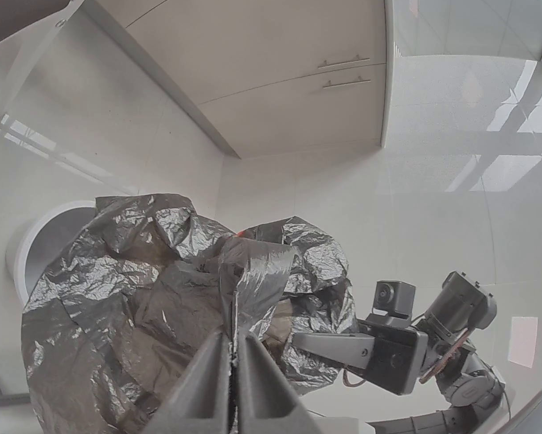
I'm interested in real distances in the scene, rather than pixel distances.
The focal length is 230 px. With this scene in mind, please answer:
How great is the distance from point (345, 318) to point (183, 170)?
86.7cm

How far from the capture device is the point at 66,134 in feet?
1.385

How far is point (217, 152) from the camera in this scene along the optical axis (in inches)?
45.31

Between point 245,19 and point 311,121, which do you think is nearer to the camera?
point 245,19

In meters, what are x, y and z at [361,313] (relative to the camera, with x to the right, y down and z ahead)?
(0.335, 0.342, 0.787)

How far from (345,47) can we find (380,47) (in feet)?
0.325

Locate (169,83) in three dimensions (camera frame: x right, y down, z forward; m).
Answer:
(-0.365, -0.509, 0.732)

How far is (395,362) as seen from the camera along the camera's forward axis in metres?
0.153

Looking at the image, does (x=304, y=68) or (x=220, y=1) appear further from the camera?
(x=304, y=68)

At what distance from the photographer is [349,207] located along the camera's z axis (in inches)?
36.40

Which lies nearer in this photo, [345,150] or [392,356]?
[392,356]

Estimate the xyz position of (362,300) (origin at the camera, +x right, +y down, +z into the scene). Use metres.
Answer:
(0.341, 0.302, 0.805)

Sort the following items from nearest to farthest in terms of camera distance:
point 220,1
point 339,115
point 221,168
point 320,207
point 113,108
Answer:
point 220,1 → point 113,108 → point 339,115 → point 320,207 → point 221,168

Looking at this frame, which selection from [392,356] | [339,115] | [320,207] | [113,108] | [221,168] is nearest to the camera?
[392,356]

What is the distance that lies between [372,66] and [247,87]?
0.401m

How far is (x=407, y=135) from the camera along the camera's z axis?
0.930m

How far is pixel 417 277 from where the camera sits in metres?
0.769

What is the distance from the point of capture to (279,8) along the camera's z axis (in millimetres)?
443

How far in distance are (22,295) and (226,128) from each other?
89.4 centimetres

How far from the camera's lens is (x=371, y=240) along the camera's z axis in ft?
2.830

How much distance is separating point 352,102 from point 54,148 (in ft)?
3.011

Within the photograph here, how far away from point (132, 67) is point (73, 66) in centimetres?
23.3

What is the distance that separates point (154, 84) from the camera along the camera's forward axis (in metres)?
0.715
